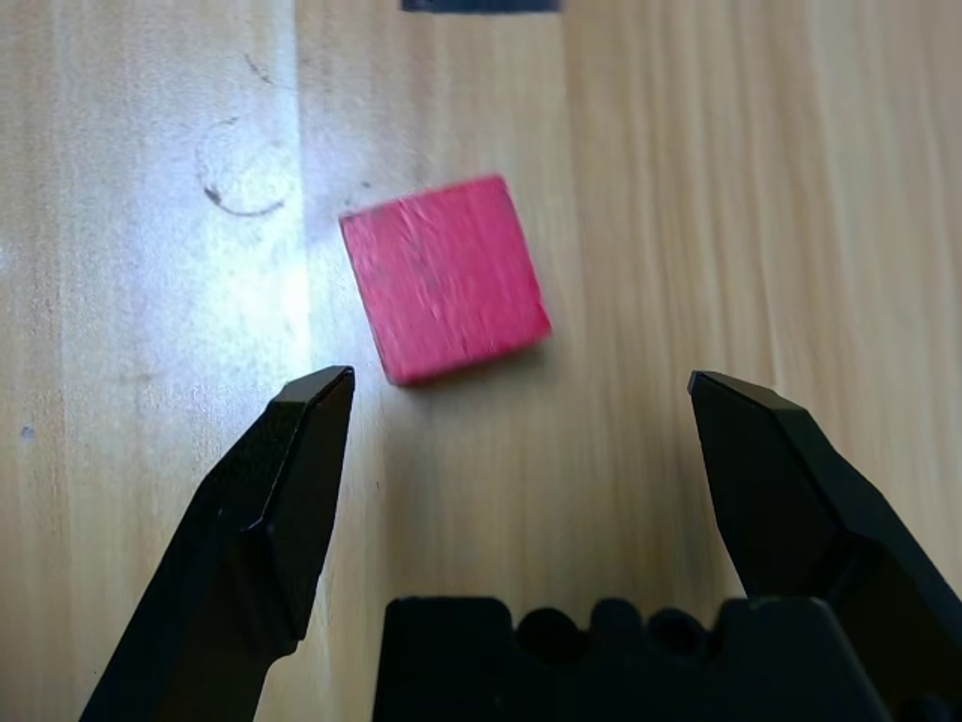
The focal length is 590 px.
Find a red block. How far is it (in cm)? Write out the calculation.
Pixel: (439, 256)
Opposite edges: (421, 195), (472, 363)
Size in the image = sqrt((472 - 421)**2 + (363 - 195)**2) = 176 px
True size ~ 4.1 cm
Depth = focal length * true size / size in the image = 590 * 4.1 / 176 = 13.7 cm
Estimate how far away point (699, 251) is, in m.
0.179
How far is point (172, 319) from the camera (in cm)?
16.5
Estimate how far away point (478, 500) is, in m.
0.168
